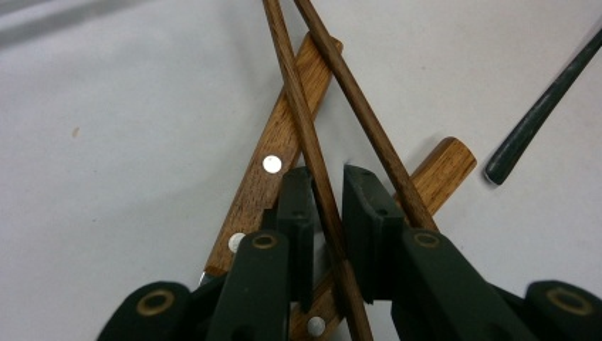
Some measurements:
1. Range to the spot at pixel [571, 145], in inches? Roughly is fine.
6
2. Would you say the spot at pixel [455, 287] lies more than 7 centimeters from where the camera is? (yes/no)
no
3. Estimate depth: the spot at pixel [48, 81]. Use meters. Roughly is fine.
0.11
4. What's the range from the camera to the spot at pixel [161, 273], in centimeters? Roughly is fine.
10
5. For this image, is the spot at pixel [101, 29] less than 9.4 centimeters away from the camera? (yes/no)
no
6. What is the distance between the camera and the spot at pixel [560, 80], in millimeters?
148
